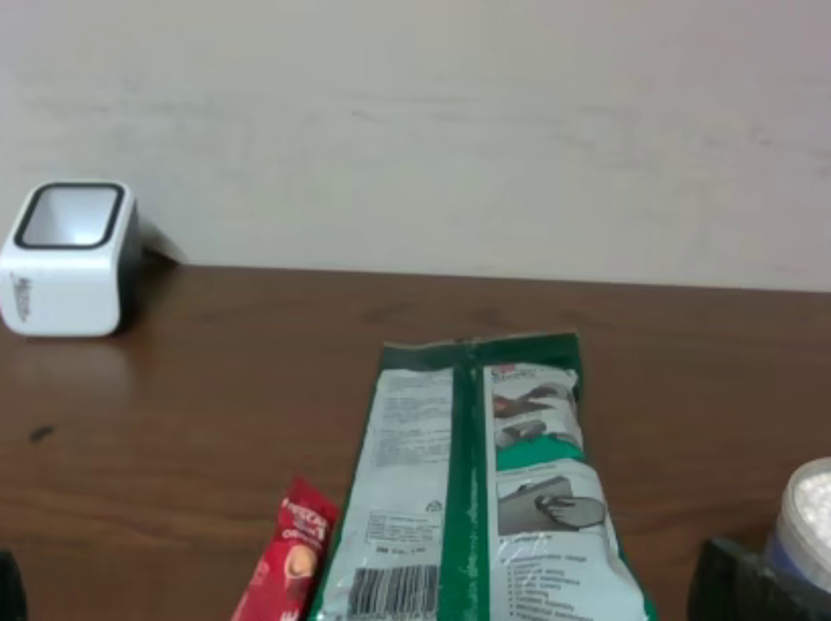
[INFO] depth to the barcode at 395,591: 27 cm.
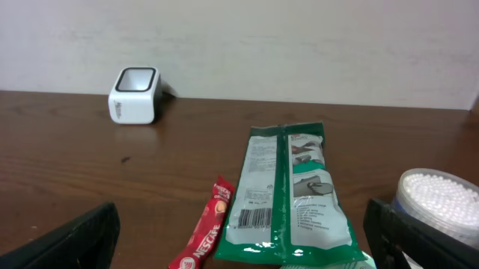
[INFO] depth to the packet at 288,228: 25 cm.
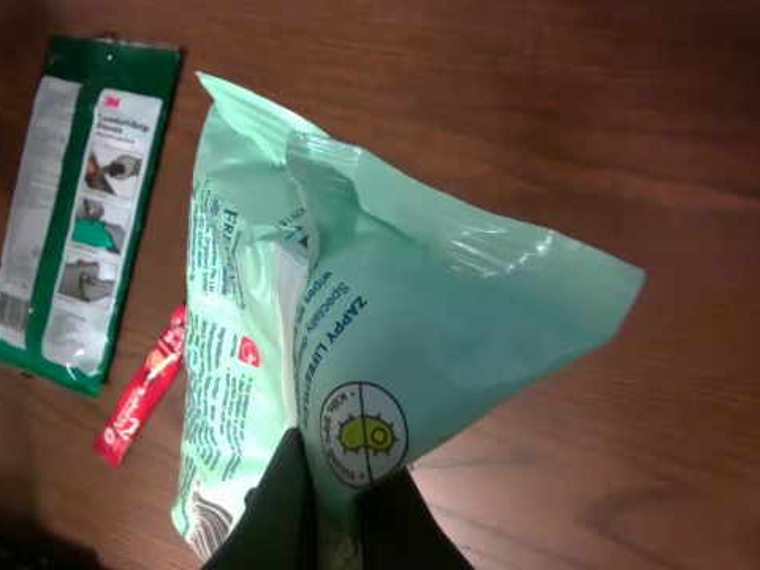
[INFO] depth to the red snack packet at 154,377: 42 cm.
